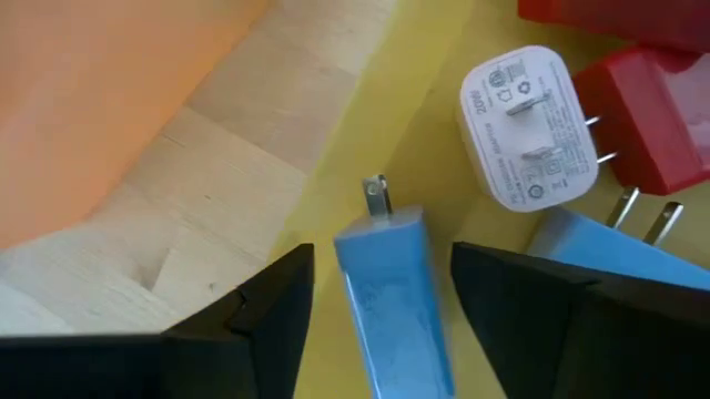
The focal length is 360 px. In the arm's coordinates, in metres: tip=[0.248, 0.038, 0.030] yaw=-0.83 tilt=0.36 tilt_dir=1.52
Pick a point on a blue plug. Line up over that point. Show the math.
Blue plug: at (391, 290)
Going straight down, the gripper lands at: (387, 258)
Offset right in the image ≈ 0.002 m
Offset up in the image ≈ -0.008 m
Image right, in the arm's axes = (cos(yaw), sin(yaw)) = (cos(-0.83), sin(-0.83)) = (0.675, -0.738)
Image up, in the arm's axes = (-sin(yaw), cos(yaw)) = (0.738, 0.675)
Move = offset right · image right + offset up · image up = 0.002 · (0.675, -0.738) + (-0.008) · (0.738, 0.675) = (-0.005, -0.007) m
Goal = tip + move = (0.248, 0.038) + (-0.005, -0.007) = (0.243, 0.031) m
Length of the move = √((-0.005)² + (-0.007)²) = 0.009 m
Lined up to begin with (within 0.02 m)? 0.009 < 0.02, so yes
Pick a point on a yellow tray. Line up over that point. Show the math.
Yellow tray: at (445, 144)
Going straight down, the gripper lands at: (387, 258)
Offset right in the image ≈ 0.016 m
Offset up in the image ≈ 0.035 m
Image right, in the arm's axes = (cos(yaw), sin(yaw)) = (cos(-0.83), sin(-0.83)) = (0.675, -0.738)
Image up, in the arm's axes = (-sin(yaw), cos(yaw)) = (0.738, 0.675)
Move = offset right · image right + offset up · image up = 0.016 · (0.675, -0.738) + 0.035 · (0.738, 0.675) = (0.037, 0.012) m
Goal = tip + move = (0.248, 0.038) + (0.037, 0.012) = (0.285, 0.050) m
Length of the move = √(0.037² + 0.012²) = 0.039 m
Lined up to begin with (within 0.02 m)? 0.039 ≥ 0.02, so no
